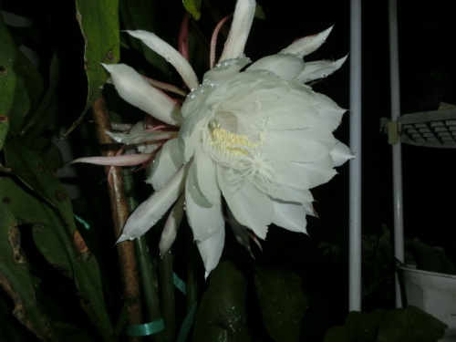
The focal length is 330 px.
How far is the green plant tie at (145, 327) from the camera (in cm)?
42.0
